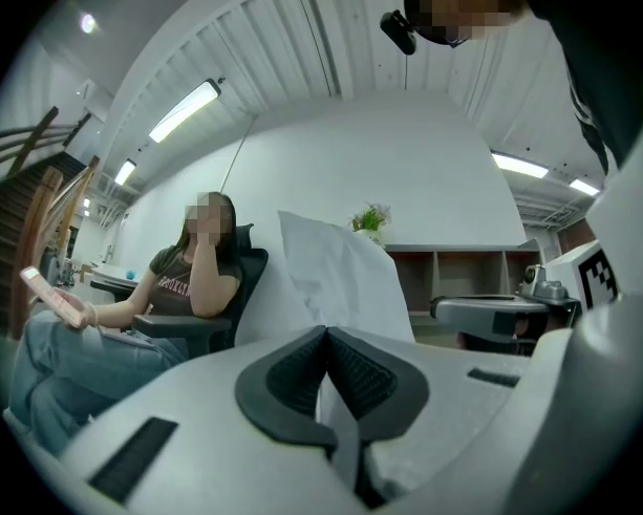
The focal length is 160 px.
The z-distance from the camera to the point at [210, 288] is 38.3 cm.
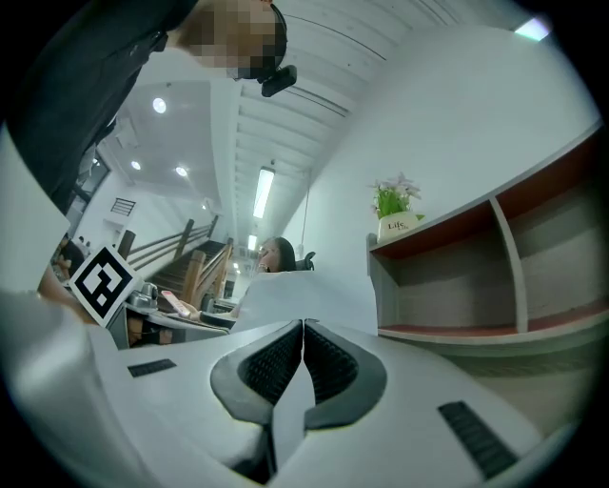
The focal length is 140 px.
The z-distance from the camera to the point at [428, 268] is 32.2 cm.
